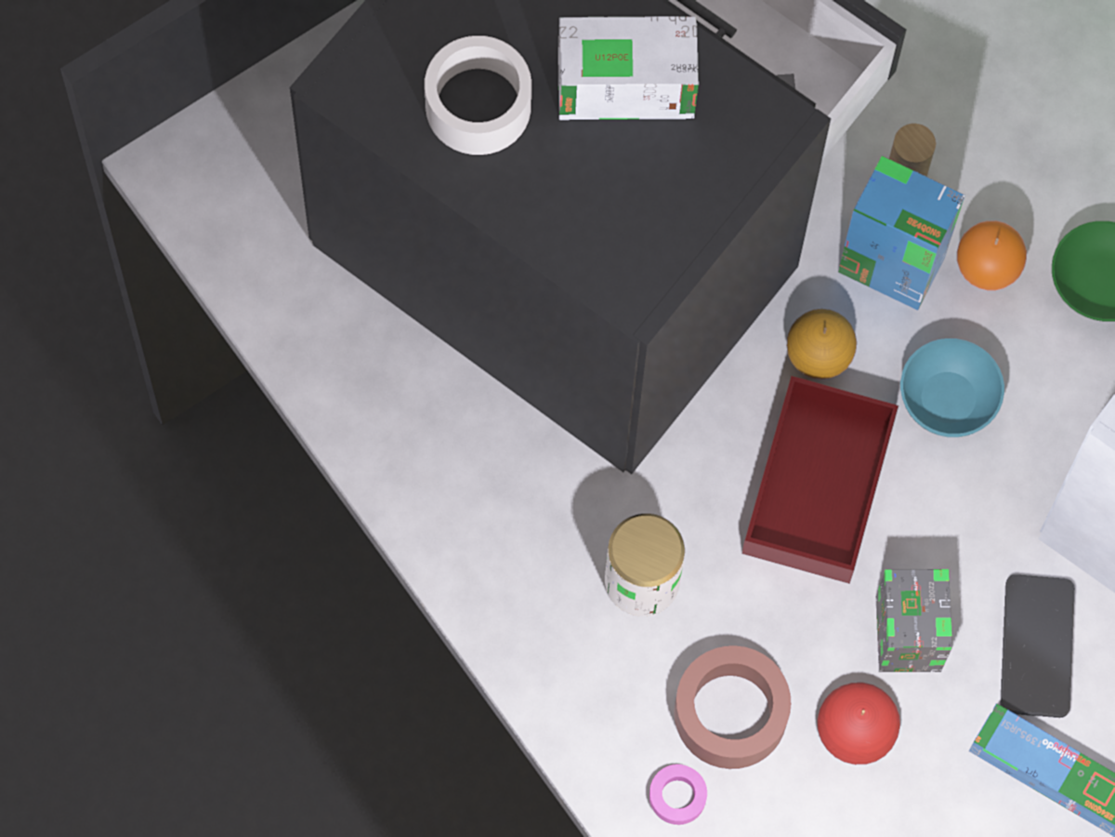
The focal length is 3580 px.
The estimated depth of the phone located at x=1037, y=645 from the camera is 3.5 metres.
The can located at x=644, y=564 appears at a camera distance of 3.4 metres.
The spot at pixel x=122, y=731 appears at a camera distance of 4.3 metres.
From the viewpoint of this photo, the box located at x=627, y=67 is 3.2 metres away.
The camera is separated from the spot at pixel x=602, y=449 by 3.6 metres.
